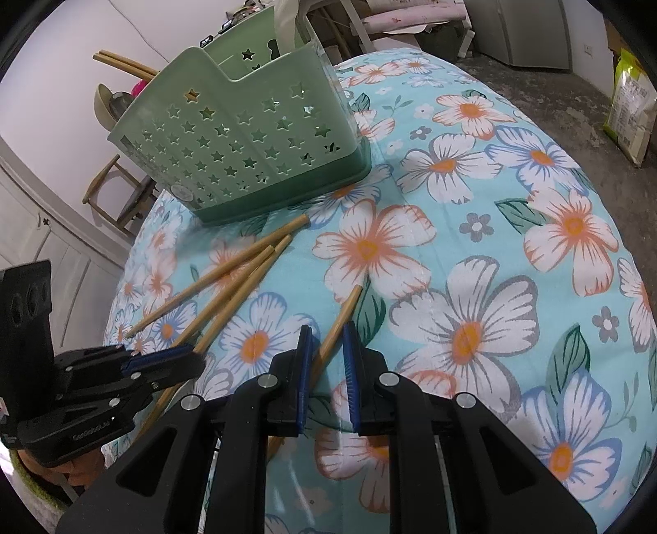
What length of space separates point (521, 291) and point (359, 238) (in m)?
0.09

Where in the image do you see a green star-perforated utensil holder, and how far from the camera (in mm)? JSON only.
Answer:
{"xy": [246, 140], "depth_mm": 144}

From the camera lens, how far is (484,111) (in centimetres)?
13.8

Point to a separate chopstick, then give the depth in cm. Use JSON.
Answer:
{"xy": [338, 320], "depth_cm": 12.2}

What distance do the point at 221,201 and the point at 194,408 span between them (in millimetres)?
179

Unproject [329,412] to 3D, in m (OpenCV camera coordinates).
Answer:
(0.002, 0.064, 0.102)

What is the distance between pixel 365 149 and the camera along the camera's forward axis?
0.572ft

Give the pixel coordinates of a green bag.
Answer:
(628,107)

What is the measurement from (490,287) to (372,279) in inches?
2.31

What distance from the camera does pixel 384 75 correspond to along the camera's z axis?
217 mm

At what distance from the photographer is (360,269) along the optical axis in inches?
5.20

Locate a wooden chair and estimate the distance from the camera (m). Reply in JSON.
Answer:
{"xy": [119, 193], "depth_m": 1.180}

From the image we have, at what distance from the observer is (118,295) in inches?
9.80

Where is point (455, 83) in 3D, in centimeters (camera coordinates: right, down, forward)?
(13.0, -18.8, 17.5)

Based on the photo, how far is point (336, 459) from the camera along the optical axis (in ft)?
0.29

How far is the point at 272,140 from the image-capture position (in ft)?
0.48

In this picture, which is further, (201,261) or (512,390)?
(201,261)

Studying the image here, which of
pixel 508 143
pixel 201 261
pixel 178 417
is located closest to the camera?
pixel 178 417

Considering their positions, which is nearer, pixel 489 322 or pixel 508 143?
pixel 489 322

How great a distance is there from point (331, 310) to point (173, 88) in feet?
0.52

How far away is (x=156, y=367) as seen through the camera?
0.399 ft

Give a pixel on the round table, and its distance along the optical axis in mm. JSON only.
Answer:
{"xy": [513, 246], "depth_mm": 96}
